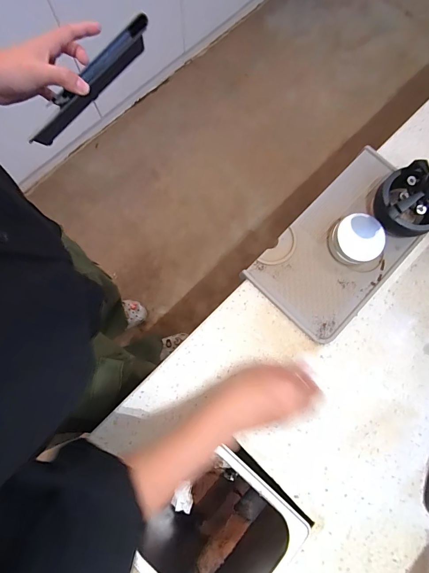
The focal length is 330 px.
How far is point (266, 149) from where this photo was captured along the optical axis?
1350 mm

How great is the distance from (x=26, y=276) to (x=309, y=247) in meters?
0.34

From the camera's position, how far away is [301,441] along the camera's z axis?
0.40m

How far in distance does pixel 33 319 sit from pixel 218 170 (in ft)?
3.90

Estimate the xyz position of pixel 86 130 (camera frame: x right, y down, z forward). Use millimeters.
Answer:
(-482, -589, 1234)

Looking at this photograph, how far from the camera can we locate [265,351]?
0.42 meters

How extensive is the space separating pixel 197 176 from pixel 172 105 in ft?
1.07

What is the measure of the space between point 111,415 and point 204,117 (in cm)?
125.3

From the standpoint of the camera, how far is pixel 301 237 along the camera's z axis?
44.4 centimetres

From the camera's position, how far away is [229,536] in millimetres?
373

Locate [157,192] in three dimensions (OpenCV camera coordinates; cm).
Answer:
(-22.6, -36.9, 128.7)

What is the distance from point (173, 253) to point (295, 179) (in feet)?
1.87

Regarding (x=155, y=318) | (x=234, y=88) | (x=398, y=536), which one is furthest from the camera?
(x=234, y=88)

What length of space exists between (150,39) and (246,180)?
2.087ft

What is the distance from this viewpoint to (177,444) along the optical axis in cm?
30.6

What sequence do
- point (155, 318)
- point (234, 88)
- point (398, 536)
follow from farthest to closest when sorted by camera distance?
point (234, 88), point (155, 318), point (398, 536)

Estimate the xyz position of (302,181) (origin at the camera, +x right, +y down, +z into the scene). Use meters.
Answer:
(0.346, -0.415, 1.289)

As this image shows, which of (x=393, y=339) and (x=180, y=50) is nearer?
(x=393, y=339)

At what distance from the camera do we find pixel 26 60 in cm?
33.4

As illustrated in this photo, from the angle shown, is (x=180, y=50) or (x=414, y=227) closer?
(x=414, y=227)

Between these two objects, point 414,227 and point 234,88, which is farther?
point 234,88

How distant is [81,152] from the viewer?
1.31m

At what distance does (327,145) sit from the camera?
1.36 meters
